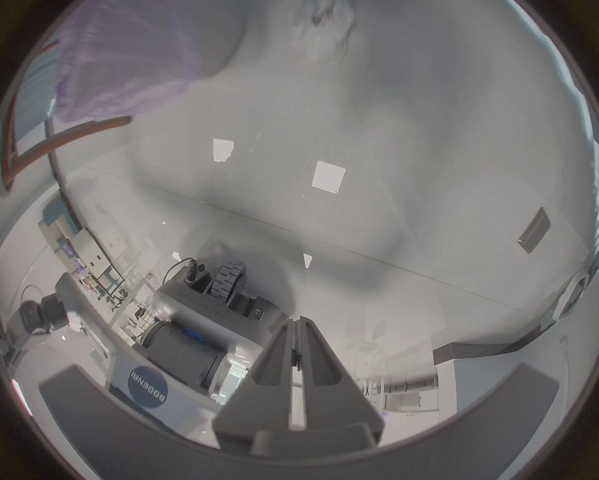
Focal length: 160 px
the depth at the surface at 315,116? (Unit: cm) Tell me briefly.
Estimated at 20.4 cm.
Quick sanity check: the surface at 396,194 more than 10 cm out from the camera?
yes
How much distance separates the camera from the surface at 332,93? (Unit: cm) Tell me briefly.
About 17.9 cm.
